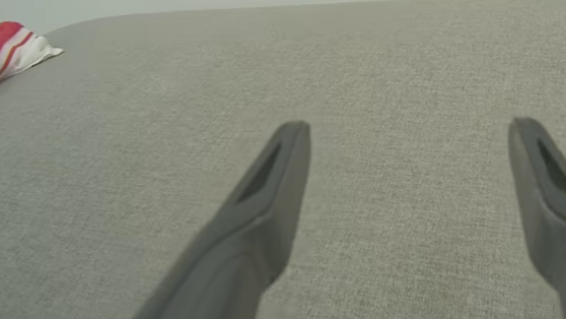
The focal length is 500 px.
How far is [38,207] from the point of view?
339mm

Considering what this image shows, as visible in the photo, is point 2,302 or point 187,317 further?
point 2,302

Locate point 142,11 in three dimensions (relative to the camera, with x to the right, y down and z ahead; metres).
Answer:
(-0.218, -0.239, 0.863)

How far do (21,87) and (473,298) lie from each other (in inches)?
18.09

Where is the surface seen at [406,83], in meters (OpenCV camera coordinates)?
(0.077, -0.048, 0.307)

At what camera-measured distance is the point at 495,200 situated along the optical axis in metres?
0.211

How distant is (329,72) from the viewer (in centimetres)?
34.9

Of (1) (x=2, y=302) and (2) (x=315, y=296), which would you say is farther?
(1) (x=2, y=302)

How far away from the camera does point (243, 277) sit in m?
0.082

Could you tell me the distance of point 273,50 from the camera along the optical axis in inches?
16.13

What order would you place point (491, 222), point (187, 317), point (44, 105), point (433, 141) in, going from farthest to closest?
point (44, 105), point (433, 141), point (491, 222), point (187, 317)

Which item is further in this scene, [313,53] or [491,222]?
[313,53]

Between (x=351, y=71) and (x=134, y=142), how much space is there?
0.148m

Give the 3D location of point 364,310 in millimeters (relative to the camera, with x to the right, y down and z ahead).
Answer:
(32, 60, 202)

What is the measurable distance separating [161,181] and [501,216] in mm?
194

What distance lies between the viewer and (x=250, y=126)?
1.069 feet

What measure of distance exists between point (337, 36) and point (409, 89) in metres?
0.122

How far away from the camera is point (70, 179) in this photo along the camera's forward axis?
34.9 cm

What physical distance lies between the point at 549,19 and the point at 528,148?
0.973 feet

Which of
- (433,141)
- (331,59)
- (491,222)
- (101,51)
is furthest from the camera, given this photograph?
(101,51)

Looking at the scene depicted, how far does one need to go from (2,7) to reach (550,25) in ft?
3.272

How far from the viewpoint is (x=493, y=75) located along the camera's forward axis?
0.931 ft

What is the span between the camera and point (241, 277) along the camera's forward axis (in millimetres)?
81
